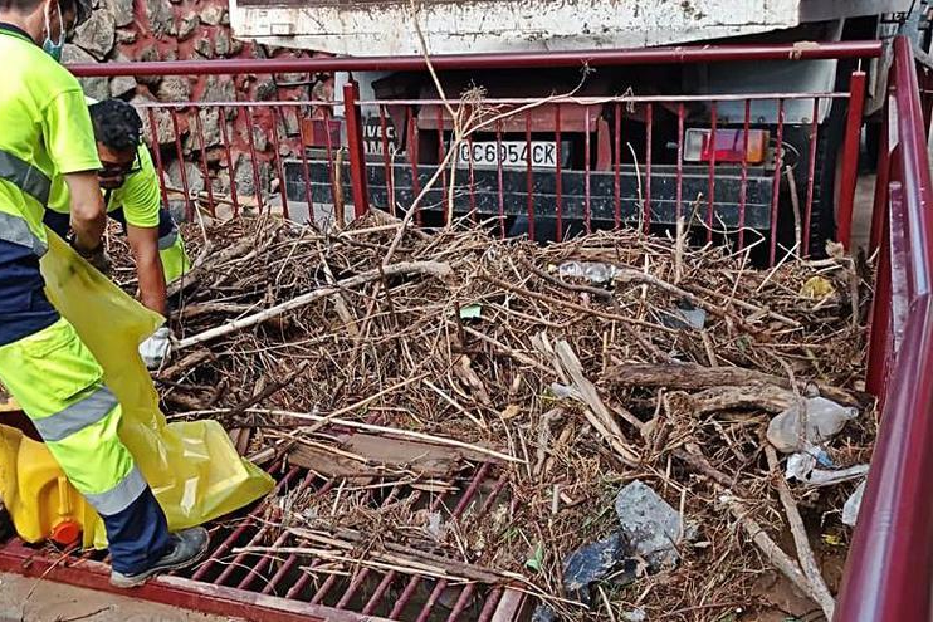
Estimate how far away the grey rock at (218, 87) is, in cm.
810.9
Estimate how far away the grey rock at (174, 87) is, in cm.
760.2
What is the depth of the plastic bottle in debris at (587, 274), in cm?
401.2
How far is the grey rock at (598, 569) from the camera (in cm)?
258.8
